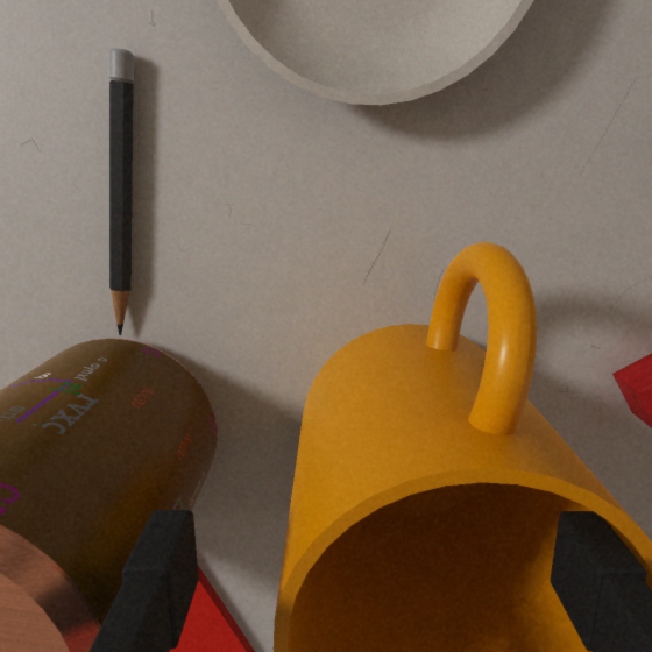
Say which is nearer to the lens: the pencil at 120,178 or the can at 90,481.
the can
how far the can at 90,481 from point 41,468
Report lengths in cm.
1.1 cm
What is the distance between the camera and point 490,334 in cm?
11.2 cm
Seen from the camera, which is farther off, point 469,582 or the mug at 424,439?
point 469,582
